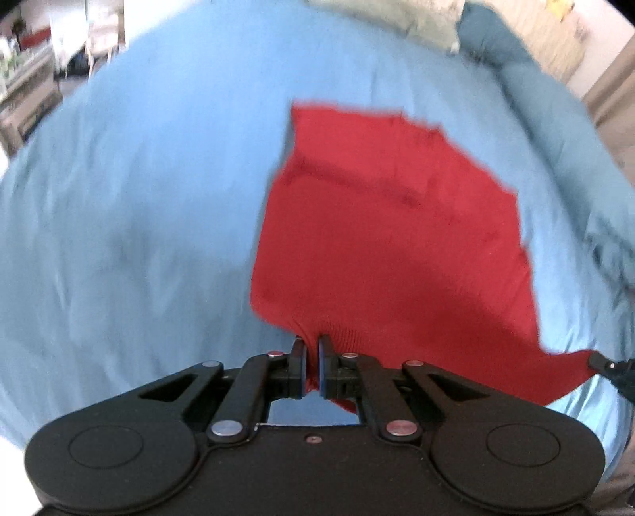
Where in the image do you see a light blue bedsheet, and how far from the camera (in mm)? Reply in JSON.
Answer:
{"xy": [139, 218], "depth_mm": 286}

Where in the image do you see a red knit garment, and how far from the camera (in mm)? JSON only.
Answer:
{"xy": [389, 222], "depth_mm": 367}

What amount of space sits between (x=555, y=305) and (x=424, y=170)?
0.357m

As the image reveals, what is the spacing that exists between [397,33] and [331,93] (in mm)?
692

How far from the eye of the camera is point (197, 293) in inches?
10.83

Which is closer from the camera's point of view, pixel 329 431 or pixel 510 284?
pixel 329 431

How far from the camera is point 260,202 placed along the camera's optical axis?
0.335 m

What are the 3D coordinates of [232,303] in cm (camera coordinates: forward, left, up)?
(28.1, 8.3, -2.6)

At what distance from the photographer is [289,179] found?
359mm

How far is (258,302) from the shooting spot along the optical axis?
28.1 cm

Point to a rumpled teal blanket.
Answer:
[512, 59]

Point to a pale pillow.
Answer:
[389,15]

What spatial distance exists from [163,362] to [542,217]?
2.446 feet

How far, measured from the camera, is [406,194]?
39.8 centimetres

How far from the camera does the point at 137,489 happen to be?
0.117 ft

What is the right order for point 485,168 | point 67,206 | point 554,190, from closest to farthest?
1. point 67,206
2. point 485,168
3. point 554,190

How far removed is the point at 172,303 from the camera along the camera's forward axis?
0.265 metres

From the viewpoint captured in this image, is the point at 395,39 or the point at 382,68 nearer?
the point at 382,68

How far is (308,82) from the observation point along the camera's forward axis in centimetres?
47.2

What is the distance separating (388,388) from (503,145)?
79.2 cm

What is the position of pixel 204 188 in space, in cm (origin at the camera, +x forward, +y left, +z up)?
(32.3, 13.4, 10.5)
